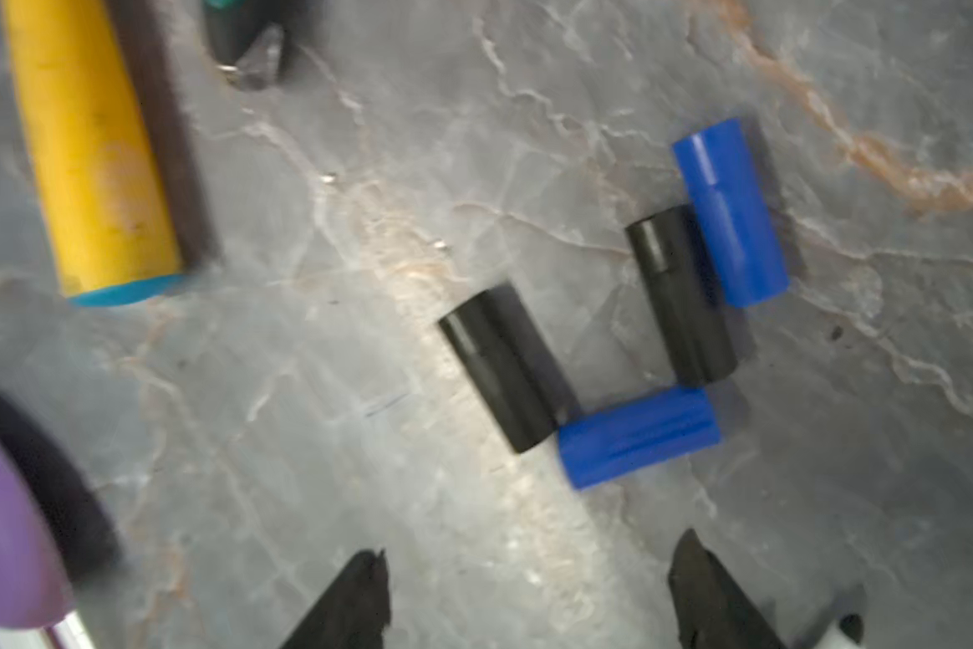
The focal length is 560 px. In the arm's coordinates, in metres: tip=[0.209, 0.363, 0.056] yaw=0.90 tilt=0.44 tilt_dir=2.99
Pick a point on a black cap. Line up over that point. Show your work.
Black cap: pixel (668, 247)
Spot straight below the gripper: (565, 467)
Gap right in the image ≈ 0.024 m
Gap up in the image ≈ 0.051 m
Image right, in the arm's axes = (cos(yaw), sin(yaw)) = (cos(0.90), sin(0.90)) = (0.622, 0.783)
Image up, in the arm's axes = (-sin(yaw), cos(yaw)) = (-0.783, 0.622)
Move = gap right × image right + gap up × image up = 0.024 × (0.622, 0.783) + 0.051 × (-0.783, 0.622) = (-0.025, 0.051) m
Target = tip + move = (0.209, 0.363) + (-0.025, 0.051) = (0.184, 0.414) m
Distance to move = √((-0.025)² + 0.051²) = 0.057 m
Lined up before moving (within 0.02 m)? 0.057 ≥ 0.02, so no
